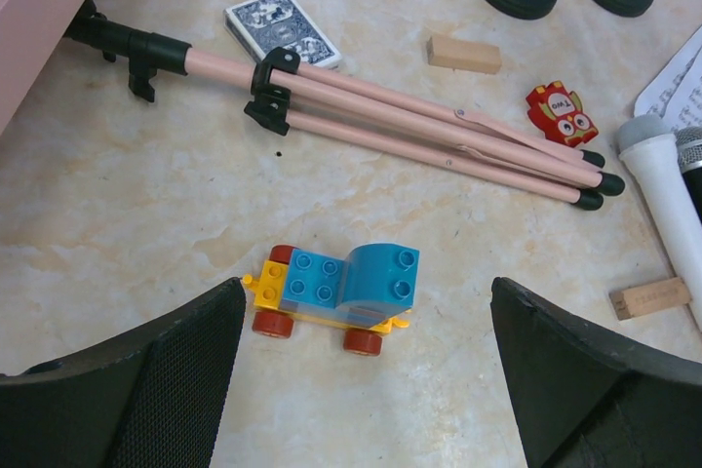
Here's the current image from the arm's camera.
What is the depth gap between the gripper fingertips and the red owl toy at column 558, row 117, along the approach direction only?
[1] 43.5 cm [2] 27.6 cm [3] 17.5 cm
2
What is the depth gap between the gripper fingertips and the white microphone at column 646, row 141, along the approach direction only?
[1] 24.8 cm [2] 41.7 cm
1
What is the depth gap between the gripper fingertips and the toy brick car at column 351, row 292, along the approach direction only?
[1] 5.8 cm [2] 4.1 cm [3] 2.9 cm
2
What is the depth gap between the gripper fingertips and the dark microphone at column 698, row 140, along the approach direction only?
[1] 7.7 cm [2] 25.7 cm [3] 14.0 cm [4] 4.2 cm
2
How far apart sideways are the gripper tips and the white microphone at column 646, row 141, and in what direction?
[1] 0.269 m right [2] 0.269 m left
1
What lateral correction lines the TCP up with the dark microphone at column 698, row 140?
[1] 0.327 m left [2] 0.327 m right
2
